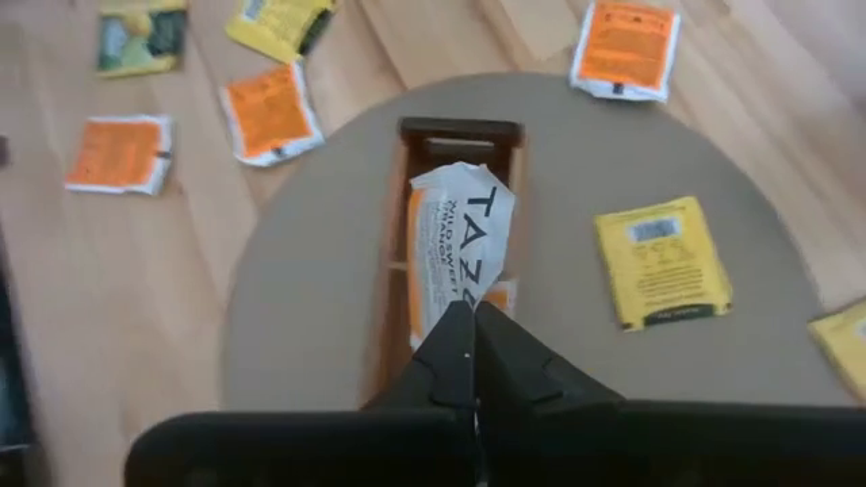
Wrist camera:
Determine the physical width of the yellow sachet at 669,277.
[A] 6.3 in
[B] 1.6 in
[C] 4.0 in
[D] 2.6 in
D
